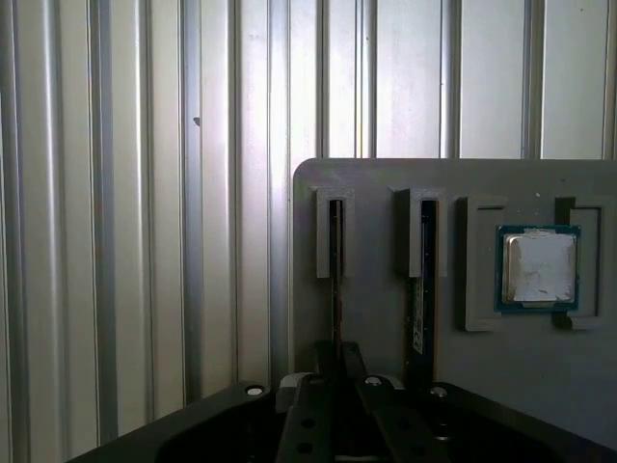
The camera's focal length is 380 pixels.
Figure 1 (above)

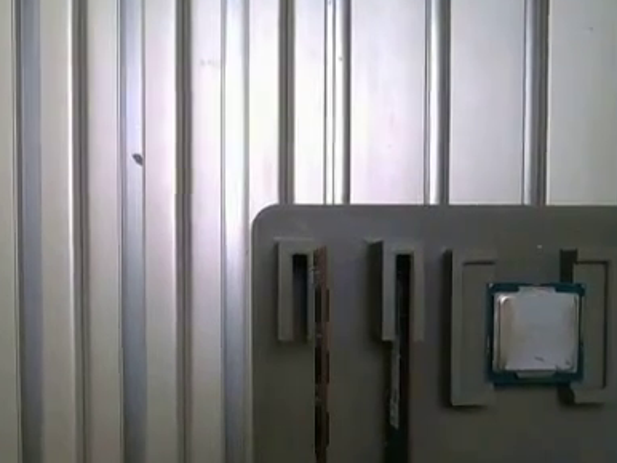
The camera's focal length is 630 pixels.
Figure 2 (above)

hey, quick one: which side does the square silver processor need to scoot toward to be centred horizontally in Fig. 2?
left
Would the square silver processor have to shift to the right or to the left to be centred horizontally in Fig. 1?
left
